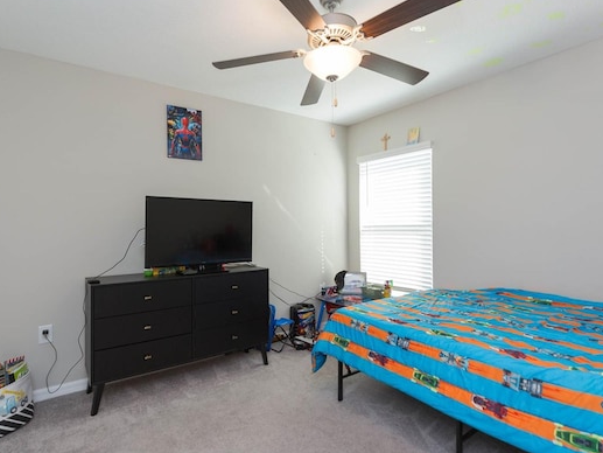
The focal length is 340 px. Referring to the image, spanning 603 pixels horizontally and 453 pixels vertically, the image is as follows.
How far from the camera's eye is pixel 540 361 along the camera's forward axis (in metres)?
1.54

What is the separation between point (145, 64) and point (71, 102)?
66cm

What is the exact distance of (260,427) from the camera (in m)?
2.16

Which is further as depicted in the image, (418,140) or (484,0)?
(418,140)

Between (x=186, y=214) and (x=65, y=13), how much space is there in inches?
60.3

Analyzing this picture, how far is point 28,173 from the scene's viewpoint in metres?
2.43

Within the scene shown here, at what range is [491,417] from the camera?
5.16 ft

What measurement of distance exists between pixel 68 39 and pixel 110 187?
1.10 meters

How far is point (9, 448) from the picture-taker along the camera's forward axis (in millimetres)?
1879

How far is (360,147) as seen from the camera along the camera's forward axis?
4.31 metres

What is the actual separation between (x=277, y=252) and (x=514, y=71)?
8.96ft

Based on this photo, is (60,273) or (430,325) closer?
(430,325)

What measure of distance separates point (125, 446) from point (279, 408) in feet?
3.26

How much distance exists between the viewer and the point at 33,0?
1.86 metres

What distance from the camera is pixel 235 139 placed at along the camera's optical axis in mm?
3494

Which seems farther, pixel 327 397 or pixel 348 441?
pixel 327 397

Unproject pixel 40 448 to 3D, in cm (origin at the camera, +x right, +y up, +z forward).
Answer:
(-153, -130, 189)

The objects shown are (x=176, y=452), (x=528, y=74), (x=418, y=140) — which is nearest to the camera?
(x=176, y=452)

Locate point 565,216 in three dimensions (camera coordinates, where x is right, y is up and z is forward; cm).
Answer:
(198, 8, 269)

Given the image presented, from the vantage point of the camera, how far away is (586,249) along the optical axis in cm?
259

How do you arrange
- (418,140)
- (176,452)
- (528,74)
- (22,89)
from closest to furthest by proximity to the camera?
(176,452) < (22,89) < (528,74) < (418,140)

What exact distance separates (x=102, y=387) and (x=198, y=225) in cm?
138

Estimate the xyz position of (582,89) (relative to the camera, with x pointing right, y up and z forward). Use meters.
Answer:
(2.05, 1.00, 2.62)
